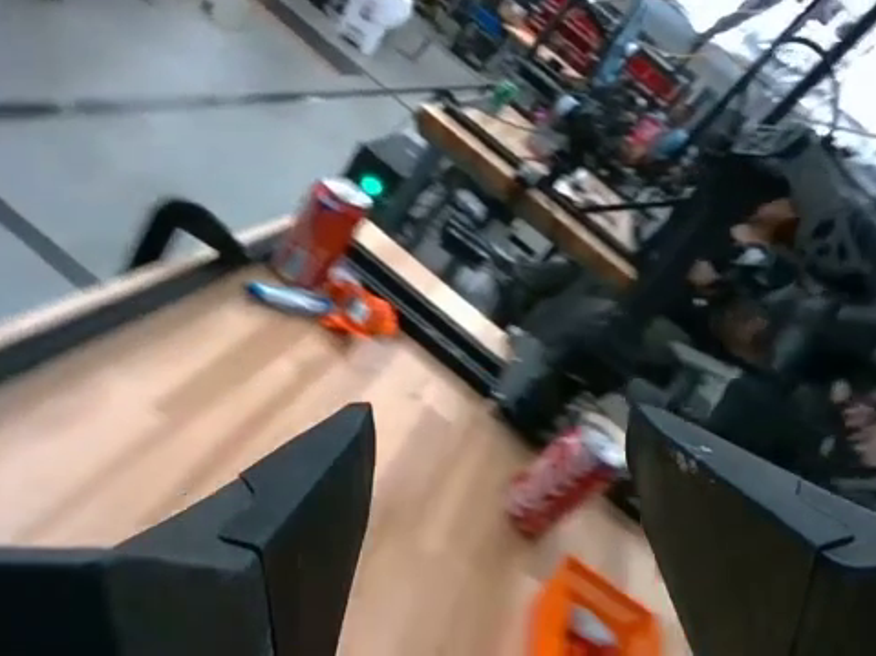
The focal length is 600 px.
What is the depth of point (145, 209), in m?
2.006
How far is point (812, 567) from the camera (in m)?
0.060
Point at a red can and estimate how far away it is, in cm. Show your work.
Pixel: (333, 207)
Opposite edges: (292, 283), (349, 181)
Apparent span = √((349 − 292)² + (283 − 181)²) = 117 px
Physical span ≈ 12.7 cm
Distance = focal length × physical span ÷ apparent span = 600 × 12.7 ÷ 117 = 65.1 cm
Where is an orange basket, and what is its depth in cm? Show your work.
Pixel: (578, 589)
Opposite edges: (534, 606), (640, 606)
Apparent span = 640 − 534 = 106 px
Physical span ≈ 9.9 cm
Distance = focal length × physical span ÷ apparent span = 600 × 9.9 ÷ 106 = 56.0 cm
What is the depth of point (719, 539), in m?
0.077
